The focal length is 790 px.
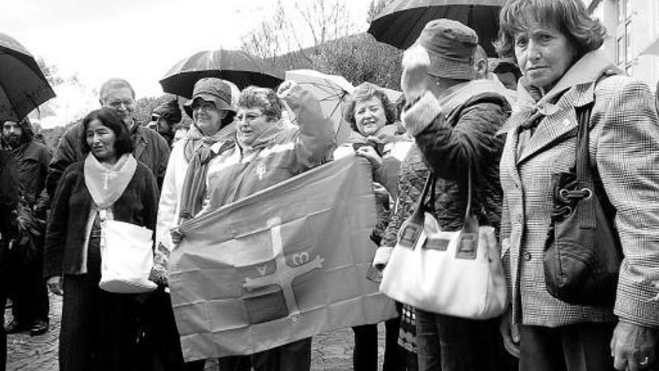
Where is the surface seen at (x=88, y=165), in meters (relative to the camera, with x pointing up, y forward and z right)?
(0.13, 5.10, -1.54)

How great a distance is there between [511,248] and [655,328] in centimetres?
56

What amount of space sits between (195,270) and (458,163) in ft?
7.38

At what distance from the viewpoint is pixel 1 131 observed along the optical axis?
27.6 feet

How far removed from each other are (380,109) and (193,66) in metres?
2.73

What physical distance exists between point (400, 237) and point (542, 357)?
763mm

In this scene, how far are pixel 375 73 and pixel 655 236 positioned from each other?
25128mm

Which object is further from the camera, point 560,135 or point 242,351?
point 242,351

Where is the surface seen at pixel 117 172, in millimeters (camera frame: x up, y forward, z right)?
(81, 5105, -1357)

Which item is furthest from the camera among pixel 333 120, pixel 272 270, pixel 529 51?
pixel 333 120

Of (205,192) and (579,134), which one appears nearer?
(579,134)

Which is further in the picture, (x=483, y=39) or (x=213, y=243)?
(x=483, y=39)

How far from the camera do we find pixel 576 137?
2486 millimetres

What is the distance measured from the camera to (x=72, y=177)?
5143 mm

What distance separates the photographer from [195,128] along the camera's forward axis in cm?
561

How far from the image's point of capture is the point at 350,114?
5414mm

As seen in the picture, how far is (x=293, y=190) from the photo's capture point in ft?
15.0

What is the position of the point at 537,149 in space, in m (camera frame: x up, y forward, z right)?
(0.12, 2.59, 0.68)

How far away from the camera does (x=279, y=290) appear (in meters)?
4.51

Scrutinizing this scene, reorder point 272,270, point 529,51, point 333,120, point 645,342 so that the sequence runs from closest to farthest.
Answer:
point 645,342 < point 529,51 < point 272,270 < point 333,120

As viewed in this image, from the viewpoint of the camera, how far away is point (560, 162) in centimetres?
251

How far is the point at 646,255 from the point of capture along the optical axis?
7.39 ft

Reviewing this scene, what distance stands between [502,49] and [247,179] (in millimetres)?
2199
